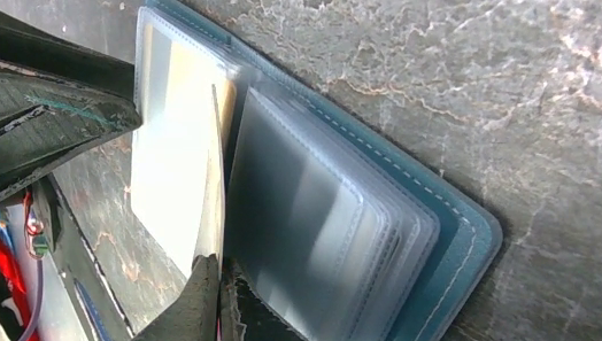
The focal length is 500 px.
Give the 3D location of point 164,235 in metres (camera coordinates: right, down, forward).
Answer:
(-0.056, 0.027, 0.196)

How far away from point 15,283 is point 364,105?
2.913 feet

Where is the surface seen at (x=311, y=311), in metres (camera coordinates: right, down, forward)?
(0.003, 0.037, 0.130)

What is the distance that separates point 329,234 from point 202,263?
0.036 m

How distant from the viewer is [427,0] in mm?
106

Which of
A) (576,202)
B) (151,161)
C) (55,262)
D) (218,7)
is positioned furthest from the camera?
(55,262)

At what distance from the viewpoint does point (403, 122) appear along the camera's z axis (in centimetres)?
11.5

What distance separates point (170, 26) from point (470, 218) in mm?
119

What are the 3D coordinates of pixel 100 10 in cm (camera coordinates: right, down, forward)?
(-10.4, -8.3, 25.1)

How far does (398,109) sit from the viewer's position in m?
0.116

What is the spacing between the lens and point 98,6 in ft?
0.836

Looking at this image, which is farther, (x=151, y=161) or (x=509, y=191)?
(x=151, y=161)

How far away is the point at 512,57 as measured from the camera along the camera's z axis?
0.312 ft

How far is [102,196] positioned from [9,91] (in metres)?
0.160

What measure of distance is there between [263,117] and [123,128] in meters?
0.079

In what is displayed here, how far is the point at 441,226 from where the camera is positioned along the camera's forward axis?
0.108 metres

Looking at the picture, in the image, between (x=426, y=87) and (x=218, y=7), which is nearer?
(x=426, y=87)

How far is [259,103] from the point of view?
13.9 centimetres

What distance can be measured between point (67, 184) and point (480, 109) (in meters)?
0.374

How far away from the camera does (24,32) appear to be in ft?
0.633

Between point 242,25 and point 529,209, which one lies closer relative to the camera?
point 529,209

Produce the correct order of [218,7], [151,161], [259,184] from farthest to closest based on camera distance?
[151,161]
[218,7]
[259,184]

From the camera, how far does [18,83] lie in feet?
0.547
